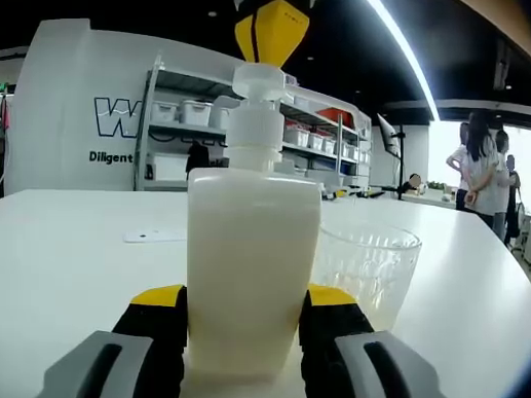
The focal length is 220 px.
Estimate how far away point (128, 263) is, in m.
0.228
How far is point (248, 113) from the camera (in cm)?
9.9
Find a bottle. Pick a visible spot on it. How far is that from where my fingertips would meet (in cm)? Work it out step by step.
Where the fingertips would meet: at (236, 276), depth ≈ 12.4 cm
Bottle: at (253, 217), depth ≈ 8.2 cm
Ahead = object depth - fingertip depth = 8.2 - 12.4 = -4.2 cm
Right of the fingertips ≈ 0.7 cm
Down from the fingertips ≈ -4.1 cm
Straight-line distance = √(ahead² + right² + down²) = √((-4.2)² + 0.7² + (-4.1)²) = 5.9 cm
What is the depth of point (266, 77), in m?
0.103
